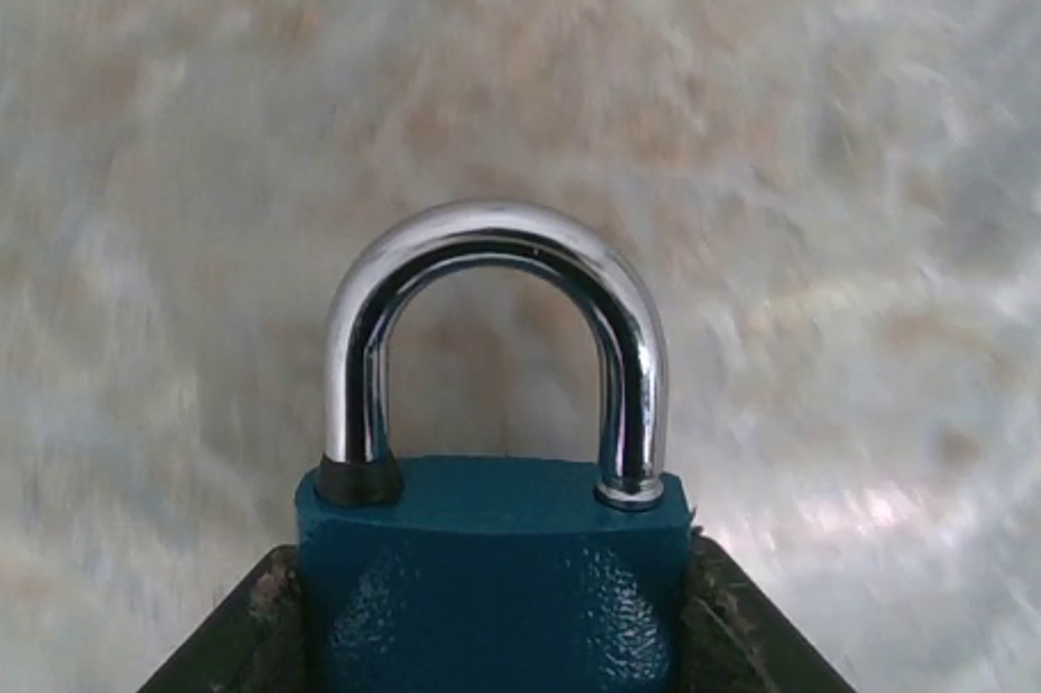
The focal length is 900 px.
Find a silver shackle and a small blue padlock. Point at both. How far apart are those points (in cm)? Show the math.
Silver shackle: at (449, 239), depth ≈ 8.4 cm
Small blue padlock: at (495, 598), depth ≈ 8.5 cm
Gap in the image plane ≈ 3.4 cm
Depth gap = 8.5 - 8.4 = 0.1 cm
Distance = √(gap in the image plane² + depth gap²) = √(3.4² + 0.1²) = 3.4 cm
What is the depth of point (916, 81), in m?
0.096
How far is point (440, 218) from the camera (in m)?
0.085
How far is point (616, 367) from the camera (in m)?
0.087
